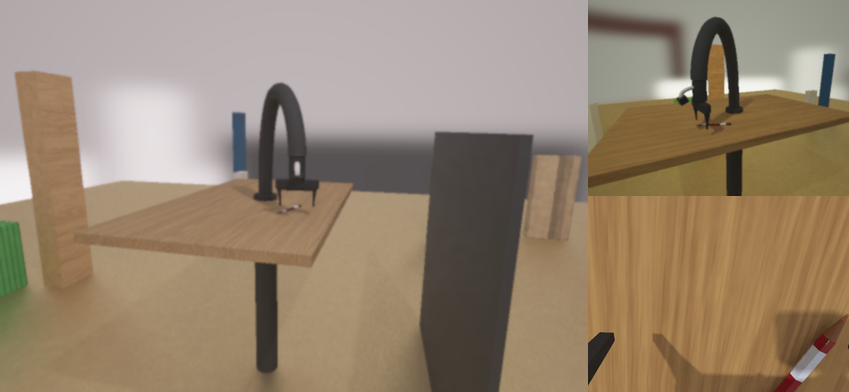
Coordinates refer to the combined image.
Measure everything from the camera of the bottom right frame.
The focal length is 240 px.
In gripper-forward terms, how far away is the pencil located at (801, 370) from the tips (mm)?
Answer: 22 mm
How big is the sideways gap from the hand to the pencil located at (801, 370), and which way (mm)?
Answer: 41 mm to the right
